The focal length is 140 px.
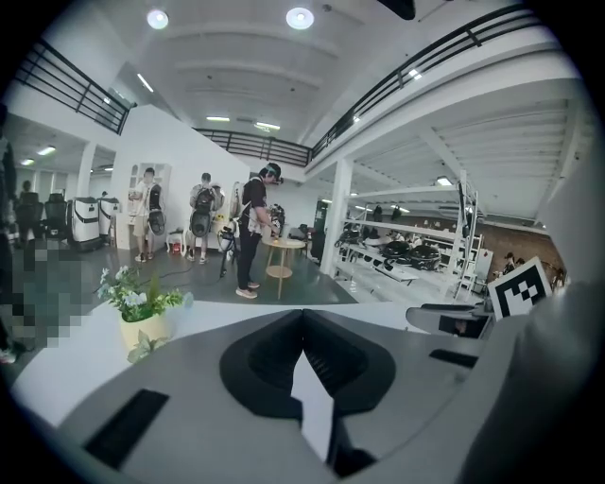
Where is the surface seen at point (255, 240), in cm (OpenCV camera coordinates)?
(-54.4, 3.6, 170.6)

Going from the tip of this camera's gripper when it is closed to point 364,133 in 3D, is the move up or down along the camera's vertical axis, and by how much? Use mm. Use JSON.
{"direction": "up", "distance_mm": 1825}

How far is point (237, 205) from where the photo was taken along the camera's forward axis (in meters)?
1.589

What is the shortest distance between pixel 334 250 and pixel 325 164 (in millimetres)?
2268

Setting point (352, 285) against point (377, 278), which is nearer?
point (377, 278)

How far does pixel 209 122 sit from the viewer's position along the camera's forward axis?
6294mm

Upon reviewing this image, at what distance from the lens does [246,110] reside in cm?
566.5

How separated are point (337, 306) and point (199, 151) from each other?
164.41 inches

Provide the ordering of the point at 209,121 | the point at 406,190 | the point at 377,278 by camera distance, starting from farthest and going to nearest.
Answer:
the point at 209,121 > the point at 377,278 > the point at 406,190

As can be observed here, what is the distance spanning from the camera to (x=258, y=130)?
716.7 centimetres

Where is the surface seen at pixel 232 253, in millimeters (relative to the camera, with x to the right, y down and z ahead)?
(-1627, 387, 3227)

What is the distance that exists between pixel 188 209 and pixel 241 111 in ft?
21.444

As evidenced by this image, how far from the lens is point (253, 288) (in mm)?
2044

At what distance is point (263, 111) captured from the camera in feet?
19.004

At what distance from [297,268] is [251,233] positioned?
1778 mm

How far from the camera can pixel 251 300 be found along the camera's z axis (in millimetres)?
1768

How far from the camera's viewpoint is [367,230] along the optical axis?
2928 millimetres

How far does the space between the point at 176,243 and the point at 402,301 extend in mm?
4383

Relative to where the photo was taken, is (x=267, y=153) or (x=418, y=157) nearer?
(x=418, y=157)

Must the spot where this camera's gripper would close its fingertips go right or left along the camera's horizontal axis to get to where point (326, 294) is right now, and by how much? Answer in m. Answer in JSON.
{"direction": "right", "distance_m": 0.418}

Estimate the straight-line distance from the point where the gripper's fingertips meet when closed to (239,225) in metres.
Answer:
1.733

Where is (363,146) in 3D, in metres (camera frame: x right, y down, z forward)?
(1.084, -1.560, 2.111)

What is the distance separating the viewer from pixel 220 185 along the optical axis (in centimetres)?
308.4

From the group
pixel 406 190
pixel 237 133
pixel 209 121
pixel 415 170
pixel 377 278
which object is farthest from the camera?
pixel 209 121

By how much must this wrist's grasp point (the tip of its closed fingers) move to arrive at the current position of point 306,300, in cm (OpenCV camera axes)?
(8.5, 85.3, 186.6)

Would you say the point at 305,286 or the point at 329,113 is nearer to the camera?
the point at 305,286

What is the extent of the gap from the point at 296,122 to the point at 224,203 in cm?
664.0
